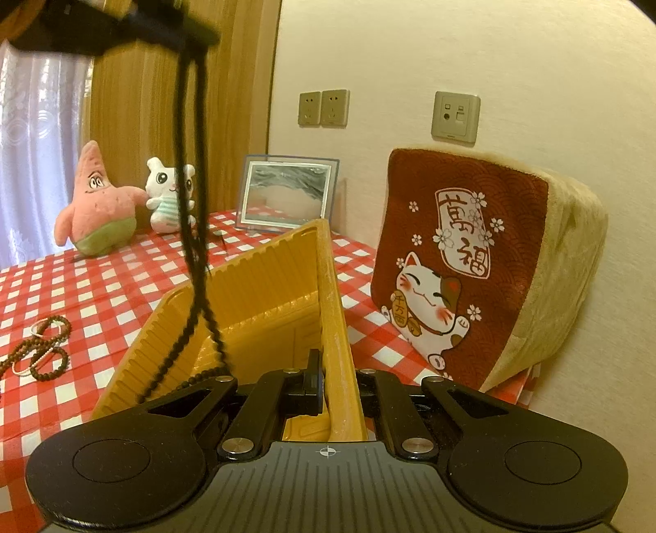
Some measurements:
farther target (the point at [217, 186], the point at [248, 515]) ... point at [217, 186]
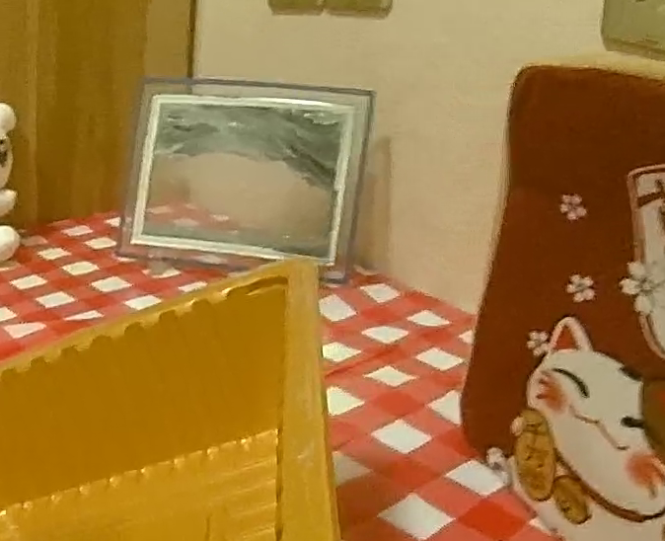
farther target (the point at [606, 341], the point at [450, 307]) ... point at [450, 307]
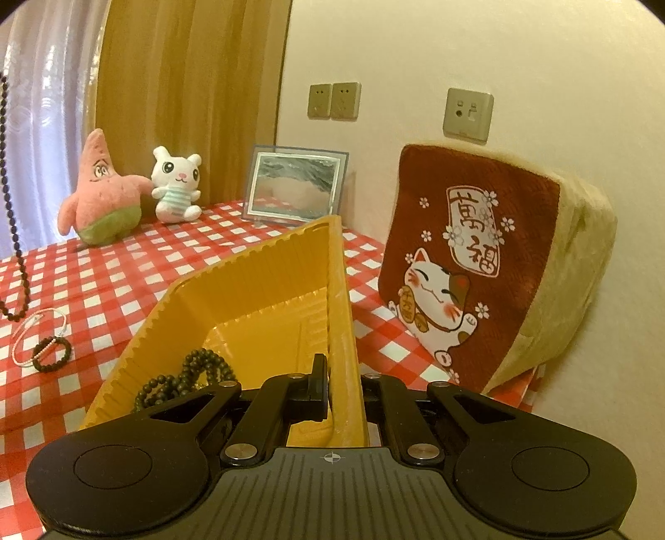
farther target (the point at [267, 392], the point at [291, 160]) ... point at [291, 160]
